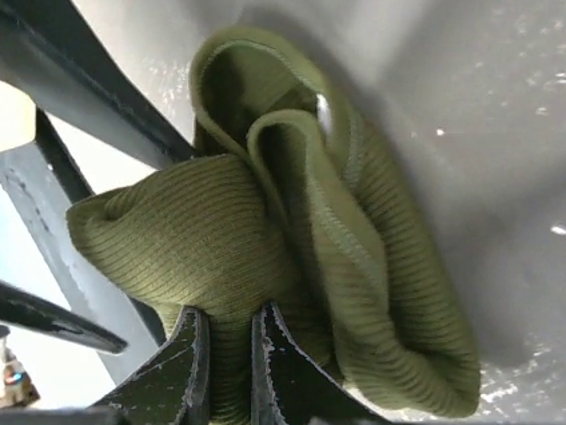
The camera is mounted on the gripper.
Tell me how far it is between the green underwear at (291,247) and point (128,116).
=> 5.5 cm
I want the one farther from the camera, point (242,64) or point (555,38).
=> Point (242,64)
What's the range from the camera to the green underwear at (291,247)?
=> 14.2 cm
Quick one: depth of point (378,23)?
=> 11.4 cm
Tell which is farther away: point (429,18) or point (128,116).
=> Point (128,116)
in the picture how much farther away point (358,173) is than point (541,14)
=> 3.0 cm
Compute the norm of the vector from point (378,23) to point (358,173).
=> 3.2 cm
